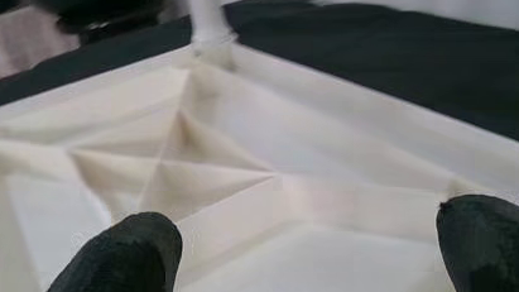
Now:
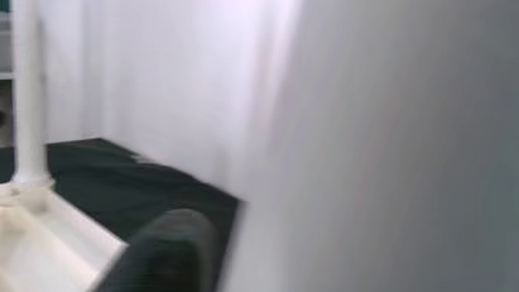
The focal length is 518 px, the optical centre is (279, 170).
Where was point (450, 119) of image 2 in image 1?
out of view
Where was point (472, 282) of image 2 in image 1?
out of view
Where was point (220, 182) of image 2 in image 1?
[427, 7]
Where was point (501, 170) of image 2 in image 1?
out of view
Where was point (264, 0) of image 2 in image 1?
out of view
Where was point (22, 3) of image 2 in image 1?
out of view
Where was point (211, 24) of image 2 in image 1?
out of view
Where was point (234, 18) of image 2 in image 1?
out of view
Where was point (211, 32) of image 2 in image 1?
out of view
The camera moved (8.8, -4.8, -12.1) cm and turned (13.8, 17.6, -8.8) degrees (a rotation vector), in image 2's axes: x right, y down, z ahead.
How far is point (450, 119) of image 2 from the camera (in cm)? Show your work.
Same point in image 1: out of view, so can't triangulate
Depth ≈ 10.2 cm
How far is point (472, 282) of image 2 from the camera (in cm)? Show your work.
Same point in image 1: out of view, so can't triangulate
Depth ≈ 8.5 cm
